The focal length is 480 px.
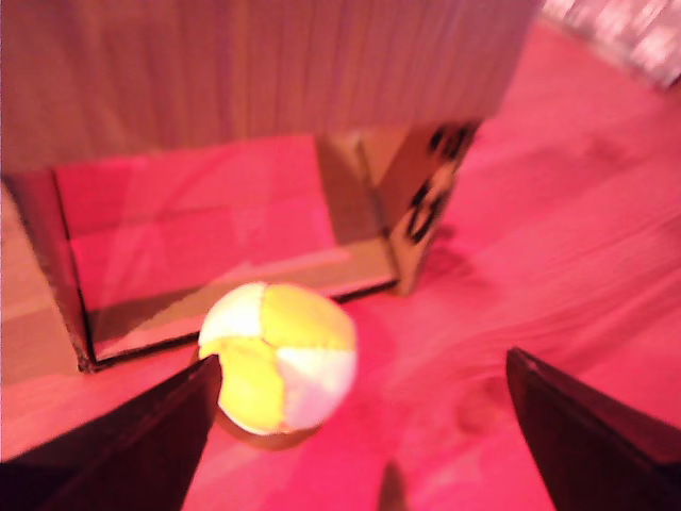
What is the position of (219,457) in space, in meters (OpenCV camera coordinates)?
(-0.047, 0.075, 0.183)

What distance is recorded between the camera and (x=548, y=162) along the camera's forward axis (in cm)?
35.0

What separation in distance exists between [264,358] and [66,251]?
0.09m

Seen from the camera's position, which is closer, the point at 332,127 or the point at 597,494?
the point at 597,494

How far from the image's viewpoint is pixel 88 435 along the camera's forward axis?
0.283 ft

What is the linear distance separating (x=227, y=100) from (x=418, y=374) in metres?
0.15

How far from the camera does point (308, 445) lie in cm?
19.0

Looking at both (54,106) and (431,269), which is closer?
(54,106)

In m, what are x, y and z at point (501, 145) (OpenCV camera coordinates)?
(0.117, -0.085, 0.358)

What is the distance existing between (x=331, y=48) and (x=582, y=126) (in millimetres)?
339

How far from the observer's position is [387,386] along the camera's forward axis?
0.690ft

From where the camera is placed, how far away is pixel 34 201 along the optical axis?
0.439 feet

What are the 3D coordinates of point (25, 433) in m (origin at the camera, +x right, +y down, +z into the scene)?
(-0.117, 0.064, 0.177)

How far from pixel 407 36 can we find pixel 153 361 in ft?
0.52

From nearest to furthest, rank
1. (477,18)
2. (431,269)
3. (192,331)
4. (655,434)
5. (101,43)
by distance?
(655,434)
(101,43)
(477,18)
(192,331)
(431,269)

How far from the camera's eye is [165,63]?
0.367 ft

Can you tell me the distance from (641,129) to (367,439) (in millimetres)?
369

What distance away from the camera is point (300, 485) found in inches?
7.08

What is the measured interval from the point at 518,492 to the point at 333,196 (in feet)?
0.49

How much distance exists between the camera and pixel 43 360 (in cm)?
19.6

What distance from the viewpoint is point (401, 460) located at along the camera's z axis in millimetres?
190

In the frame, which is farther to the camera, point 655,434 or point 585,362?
point 585,362

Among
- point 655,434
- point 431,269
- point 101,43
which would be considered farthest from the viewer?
point 431,269
